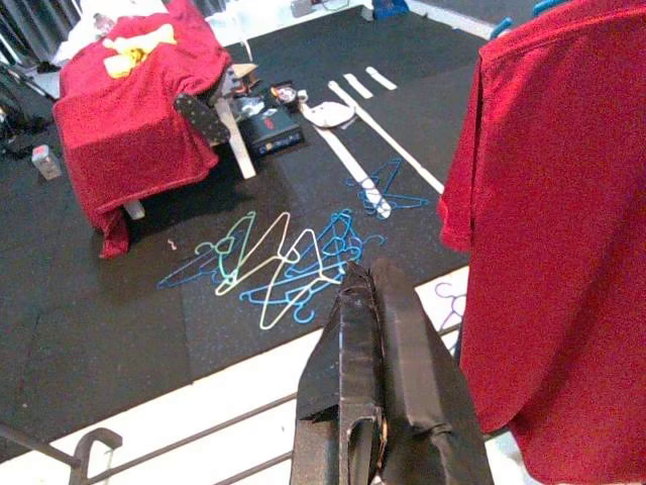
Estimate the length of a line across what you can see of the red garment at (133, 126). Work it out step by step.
Actual span: about 62.1 cm
Edge pixels: (70, 177), (226, 52)
Span in the image = sqrt((226 - 70)^2 + (177 - 52)^2) = 200 px
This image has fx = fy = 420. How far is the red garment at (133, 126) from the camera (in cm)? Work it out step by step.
Distance = focal length * actual span / span in the image = 420 * 62.1 / 200 = 130.4 cm
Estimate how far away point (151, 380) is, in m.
1.029
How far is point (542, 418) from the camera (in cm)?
61.3
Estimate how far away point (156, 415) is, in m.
0.969
